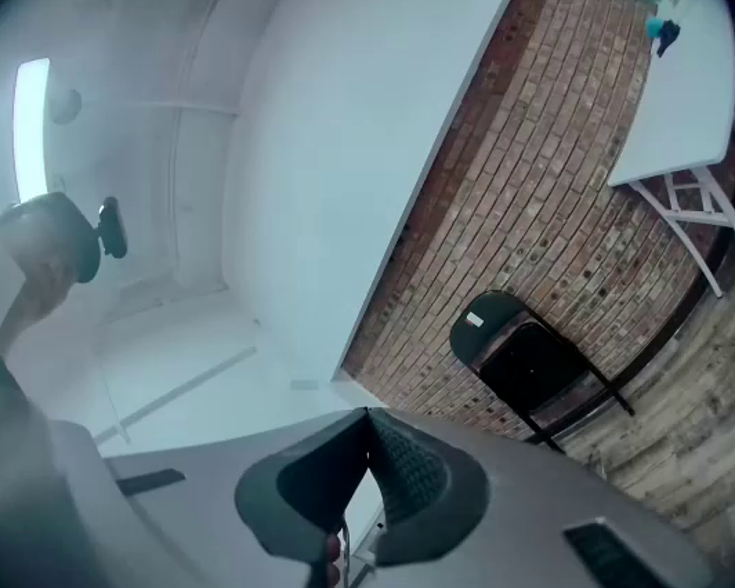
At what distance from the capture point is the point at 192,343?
1.416 metres

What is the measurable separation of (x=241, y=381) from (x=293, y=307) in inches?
28.00

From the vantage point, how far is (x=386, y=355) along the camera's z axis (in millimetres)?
1323

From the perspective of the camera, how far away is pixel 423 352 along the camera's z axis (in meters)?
1.162

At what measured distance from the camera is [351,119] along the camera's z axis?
2.683 ft

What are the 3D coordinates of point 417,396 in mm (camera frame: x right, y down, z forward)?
(340, 689, 1281)

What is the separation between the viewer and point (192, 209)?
4.606 ft

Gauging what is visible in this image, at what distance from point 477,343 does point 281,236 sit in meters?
1.321

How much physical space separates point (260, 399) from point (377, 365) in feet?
2.946

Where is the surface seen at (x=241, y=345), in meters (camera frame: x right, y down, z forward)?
(-1.083, 0.434, 1.587)

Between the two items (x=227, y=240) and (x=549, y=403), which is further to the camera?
(x=227, y=240)

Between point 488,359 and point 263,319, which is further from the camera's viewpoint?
point 263,319

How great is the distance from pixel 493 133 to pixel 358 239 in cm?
76.2

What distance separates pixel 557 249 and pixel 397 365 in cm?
107.4

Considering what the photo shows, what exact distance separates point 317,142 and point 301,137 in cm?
13.5

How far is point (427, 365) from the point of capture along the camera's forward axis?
117.0cm

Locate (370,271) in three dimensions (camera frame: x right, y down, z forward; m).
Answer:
(0.017, -0.112, 1.019)

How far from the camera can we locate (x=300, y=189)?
1.104 metres

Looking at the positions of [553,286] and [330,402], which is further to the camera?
[330,402]

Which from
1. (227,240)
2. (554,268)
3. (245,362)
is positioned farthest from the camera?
(227,240)

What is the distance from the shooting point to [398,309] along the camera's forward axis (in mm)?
1167

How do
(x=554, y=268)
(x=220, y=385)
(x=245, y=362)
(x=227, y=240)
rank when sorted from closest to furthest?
(x=554, y=268)
(x=220, y=385)
(x=245, y=362)
(x=227, y=240)

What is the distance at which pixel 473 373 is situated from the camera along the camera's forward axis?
1020mm
